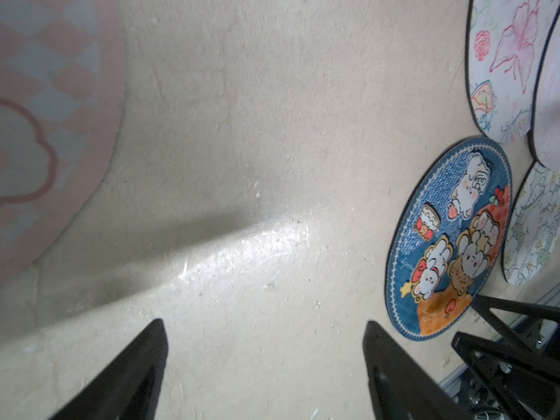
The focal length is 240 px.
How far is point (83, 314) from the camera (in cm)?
10.1
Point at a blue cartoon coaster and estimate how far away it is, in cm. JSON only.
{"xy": [451, 230], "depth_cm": 21.1}
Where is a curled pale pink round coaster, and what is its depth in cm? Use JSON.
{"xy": [29, 54], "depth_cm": 7.6}
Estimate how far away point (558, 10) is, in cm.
20.8
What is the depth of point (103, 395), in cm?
6.2
